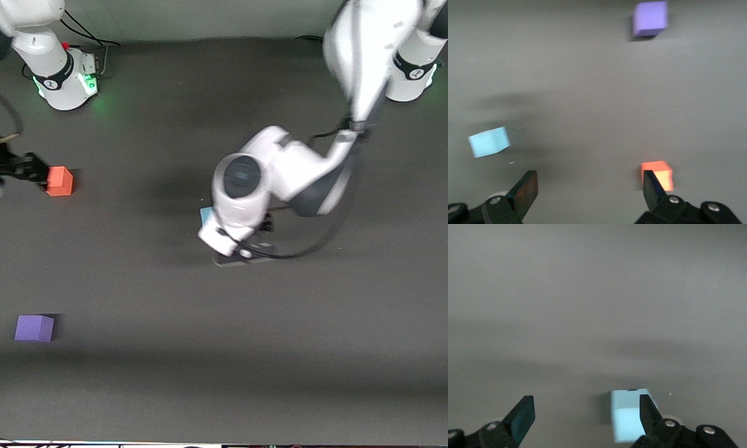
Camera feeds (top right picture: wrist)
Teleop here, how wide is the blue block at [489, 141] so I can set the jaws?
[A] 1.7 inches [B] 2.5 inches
B
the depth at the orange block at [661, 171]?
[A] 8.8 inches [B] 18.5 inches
B
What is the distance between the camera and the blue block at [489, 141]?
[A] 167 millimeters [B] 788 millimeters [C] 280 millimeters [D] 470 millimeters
D
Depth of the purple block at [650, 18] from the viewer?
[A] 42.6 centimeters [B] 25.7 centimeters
A
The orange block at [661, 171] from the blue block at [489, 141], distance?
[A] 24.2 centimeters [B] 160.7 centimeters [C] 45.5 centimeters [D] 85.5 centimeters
C
